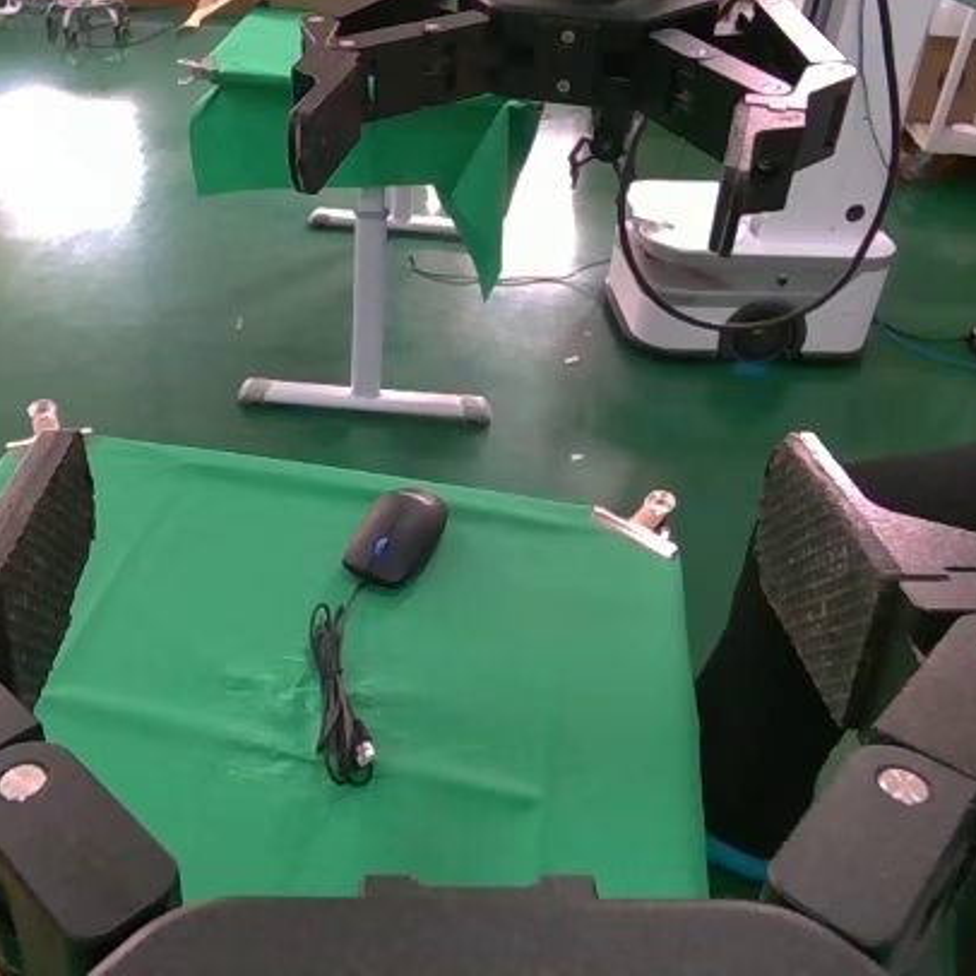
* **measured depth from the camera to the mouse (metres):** 0.80
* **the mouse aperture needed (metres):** 0.06
